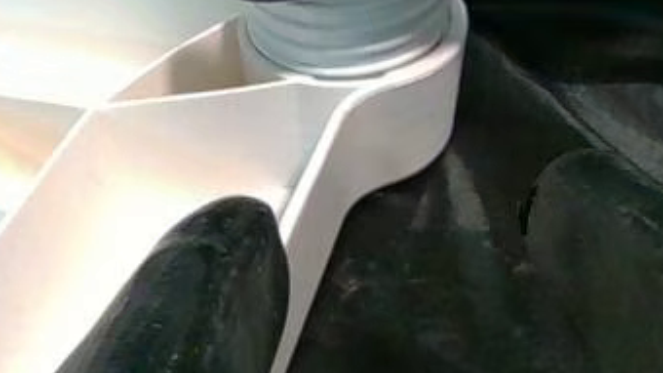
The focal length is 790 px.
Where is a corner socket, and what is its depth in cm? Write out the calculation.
Position in the image: (353, 73)
Endpoints: (246, 57), (451, 2)
Size in the image = √((451 − 246)² + (57 − 2)²) = 212 px
True size ≈ 4.7 cm
Depth = focal length × true size / size in the image = 790 × 4.7 / 212 = 17.5 cm
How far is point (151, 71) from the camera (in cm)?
16.8
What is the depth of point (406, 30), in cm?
16.6
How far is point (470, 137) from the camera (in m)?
0.195
